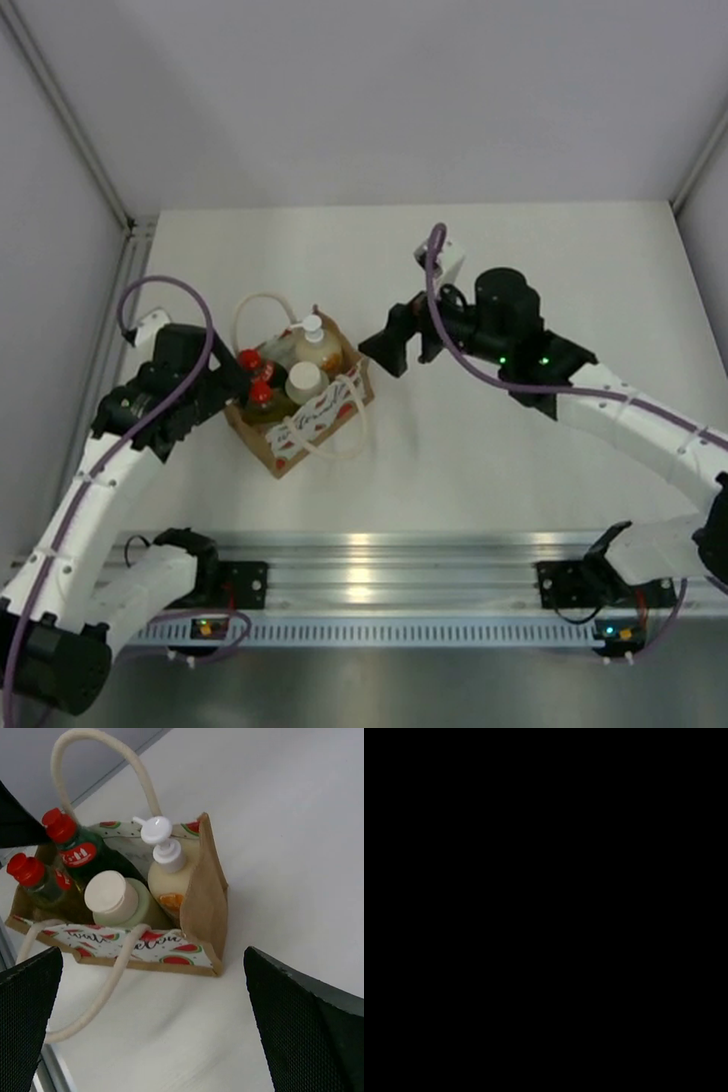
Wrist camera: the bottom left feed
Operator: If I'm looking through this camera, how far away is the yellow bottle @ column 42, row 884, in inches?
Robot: about 11.5 in
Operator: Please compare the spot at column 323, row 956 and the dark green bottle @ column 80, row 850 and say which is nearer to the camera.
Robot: the dark green bottle @ column 80, row 850
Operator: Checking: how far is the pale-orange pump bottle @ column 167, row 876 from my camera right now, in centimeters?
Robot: about 31.4 cm
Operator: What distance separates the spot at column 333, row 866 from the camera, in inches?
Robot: about 16.2 in
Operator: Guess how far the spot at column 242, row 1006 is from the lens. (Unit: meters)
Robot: about 0.362 m
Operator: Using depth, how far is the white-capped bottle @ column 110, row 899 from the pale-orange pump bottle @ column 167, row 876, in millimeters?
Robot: about 65 mm
